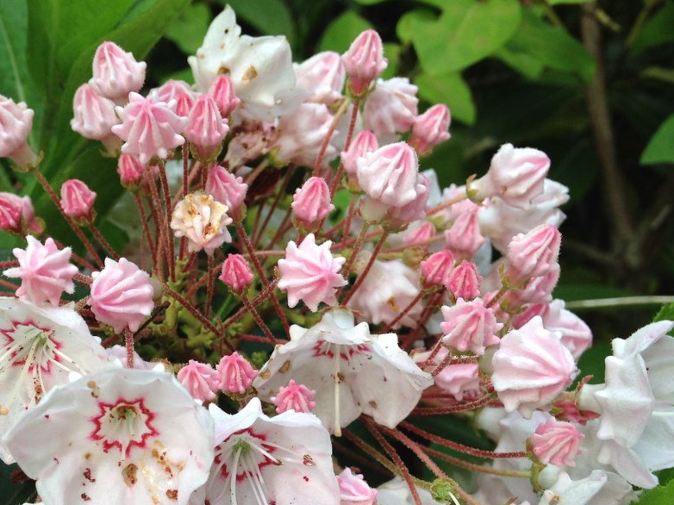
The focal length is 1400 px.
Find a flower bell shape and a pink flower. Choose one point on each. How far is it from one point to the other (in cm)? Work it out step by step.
Flower bell shape: at (115, 455), depth ~ 14.5 cm
Pink flower: at (3, 128), depth ~ 16.4 cm
Offset across the image ~ 4.0 cm
Depth offset = 16.4 - 14.5 = 1.9 cm
Total distance = sqrt(offset across the image**2 + depth offset**2) = sqrt(4.0**2 + 1.9**2) = 4.4 cm
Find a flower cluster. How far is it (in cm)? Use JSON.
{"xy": [234, 387], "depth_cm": 14.8}
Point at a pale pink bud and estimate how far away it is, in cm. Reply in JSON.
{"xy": [530, 368], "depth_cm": 14.8}
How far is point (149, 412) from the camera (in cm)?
14.2
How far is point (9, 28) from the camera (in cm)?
20.4
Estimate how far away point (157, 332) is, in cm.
16.1
